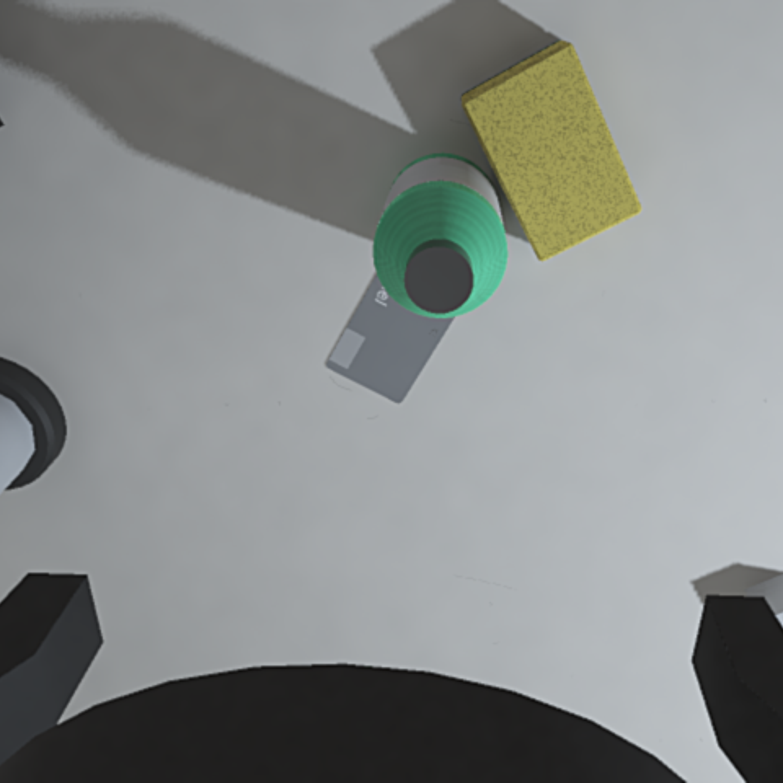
Prompt: How far are the tips of the gripper jaws from the card @ 385,345, in centimeters? Digits only.
Response: 36.8

Prompt: How far sideways, vertically and forward or back is the sponge @ 552,150 from the tool tip, in centimeters?
Response: 5.2 to the right, 1.5 up, 32.3 forward

Prompt: The surface at 82,392 on the left side of the tool? Write 1 for yes and 0 for no.
Response: 1

Prompt: left/right distance from the fingertips to the surface at 777,312
I need it in centimeters.
Response: 19.8 to the right

Prompt: Is 57 cm more than the distance from the fingertips to the bottle @ 441,237? Write 1 for yes and 0 for no.
Response: 1

Prompt: What's the straight-line gap from fingertip to the surface at 455,501, in centimeters? Digits only.
Response: 41.5

